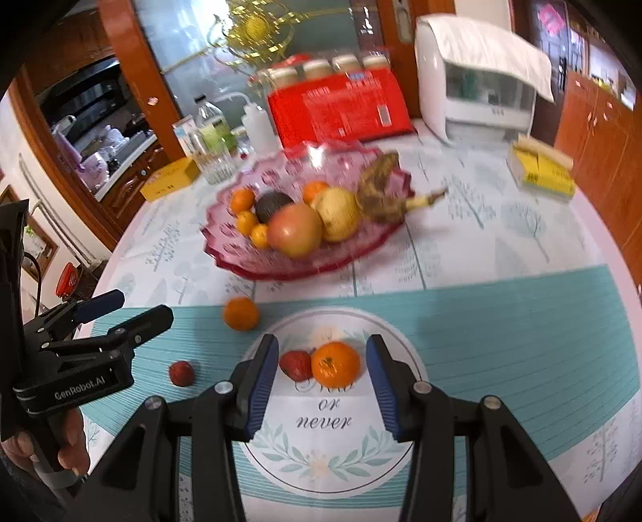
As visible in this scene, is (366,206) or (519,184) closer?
(366,206)

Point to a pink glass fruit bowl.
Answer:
(225,257)

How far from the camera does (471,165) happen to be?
374mm

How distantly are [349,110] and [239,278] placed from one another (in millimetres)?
378

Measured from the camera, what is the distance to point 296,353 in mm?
224

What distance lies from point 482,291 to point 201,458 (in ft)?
0.976

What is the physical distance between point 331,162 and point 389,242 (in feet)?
0.560

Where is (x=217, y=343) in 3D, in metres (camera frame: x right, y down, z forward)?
(-0.129, 0.083, 0.274)

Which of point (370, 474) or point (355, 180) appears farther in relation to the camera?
point (355, 180)

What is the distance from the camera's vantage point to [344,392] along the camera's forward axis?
21.9 cm

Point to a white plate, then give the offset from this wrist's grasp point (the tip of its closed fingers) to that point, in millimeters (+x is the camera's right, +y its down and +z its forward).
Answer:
(321, 462), offset (-2, 138, 53)

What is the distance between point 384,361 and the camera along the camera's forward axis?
0.095 meters

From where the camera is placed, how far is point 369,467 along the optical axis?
0.171 m

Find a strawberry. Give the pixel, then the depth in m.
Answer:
[296, 366], 0.213 m

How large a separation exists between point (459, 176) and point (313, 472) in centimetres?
47.6

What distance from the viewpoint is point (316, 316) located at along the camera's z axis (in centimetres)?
27.1

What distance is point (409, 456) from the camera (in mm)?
169

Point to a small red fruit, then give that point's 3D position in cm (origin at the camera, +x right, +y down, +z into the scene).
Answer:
[181,374], at (-16.2, 11.3, 23.3)

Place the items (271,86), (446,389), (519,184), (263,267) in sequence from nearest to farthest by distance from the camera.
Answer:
(446,389)
(263,267)
(519,184)
(271,86)

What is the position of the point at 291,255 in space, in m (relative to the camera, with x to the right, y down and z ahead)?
(-0.033, -0.022, 0.263)

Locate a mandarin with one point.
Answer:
[335, 363]

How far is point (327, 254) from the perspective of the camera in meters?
0.289
